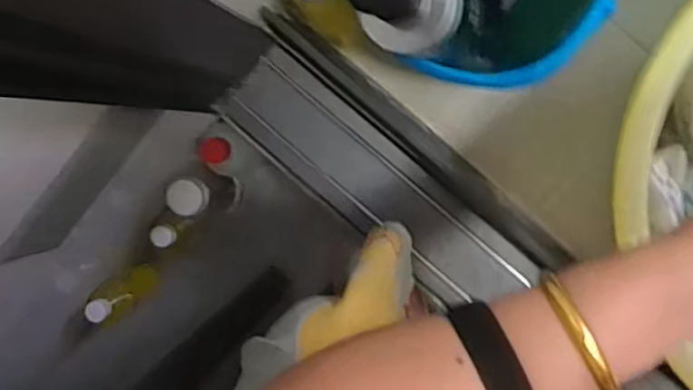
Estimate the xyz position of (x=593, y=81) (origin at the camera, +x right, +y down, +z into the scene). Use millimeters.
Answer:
(228, -105, 610)

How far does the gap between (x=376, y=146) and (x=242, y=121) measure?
13.1cm

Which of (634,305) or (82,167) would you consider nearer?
(634,305)

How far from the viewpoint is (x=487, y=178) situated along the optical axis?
617 mm

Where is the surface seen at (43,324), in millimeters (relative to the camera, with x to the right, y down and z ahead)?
(-340, 145, 743)

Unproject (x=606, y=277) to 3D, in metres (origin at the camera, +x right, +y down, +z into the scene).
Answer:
(0.127, 0.041, 0.324)

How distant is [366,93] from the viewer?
62.2 cm

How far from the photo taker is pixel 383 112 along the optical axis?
24.64 inches

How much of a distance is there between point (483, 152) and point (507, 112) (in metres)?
0.04

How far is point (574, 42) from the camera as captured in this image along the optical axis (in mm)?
484

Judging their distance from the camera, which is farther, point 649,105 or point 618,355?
point 649,105

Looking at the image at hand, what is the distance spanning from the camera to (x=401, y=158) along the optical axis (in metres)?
0.63

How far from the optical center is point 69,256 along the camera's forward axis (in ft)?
2.44

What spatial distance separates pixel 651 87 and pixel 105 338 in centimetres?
75.2

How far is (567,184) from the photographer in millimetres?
627

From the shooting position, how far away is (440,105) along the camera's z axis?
0.62m

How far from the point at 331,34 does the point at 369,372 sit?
361 millimetres

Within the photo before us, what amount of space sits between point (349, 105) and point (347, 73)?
0.100 feet

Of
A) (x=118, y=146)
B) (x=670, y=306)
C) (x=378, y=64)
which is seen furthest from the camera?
(x=378, y=64)

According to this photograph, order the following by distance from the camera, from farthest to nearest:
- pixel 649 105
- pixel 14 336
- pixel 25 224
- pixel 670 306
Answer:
pixel 14 336 → pixel 25 224 → pixel 649 105 → pixel 670 306

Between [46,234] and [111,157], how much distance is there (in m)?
0.08

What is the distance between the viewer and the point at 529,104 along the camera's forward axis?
0.62m
